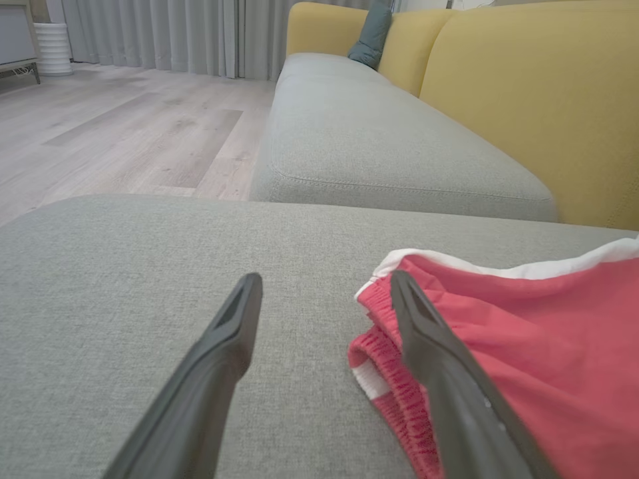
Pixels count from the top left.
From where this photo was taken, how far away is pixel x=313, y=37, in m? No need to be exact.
It's roughly 2.4m from the lens.
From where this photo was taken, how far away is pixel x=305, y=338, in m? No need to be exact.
It's roughly 0.2m from the lens.
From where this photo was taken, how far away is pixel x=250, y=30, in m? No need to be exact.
It's roughly 3.2m from the lens.
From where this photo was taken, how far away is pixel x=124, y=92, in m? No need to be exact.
It's roughly 2.3m from the lens.
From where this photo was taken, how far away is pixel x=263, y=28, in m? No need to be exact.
It's roughly 3.2m from the lens.
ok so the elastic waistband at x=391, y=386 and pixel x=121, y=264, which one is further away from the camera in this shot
Pixel x=121, y=264.
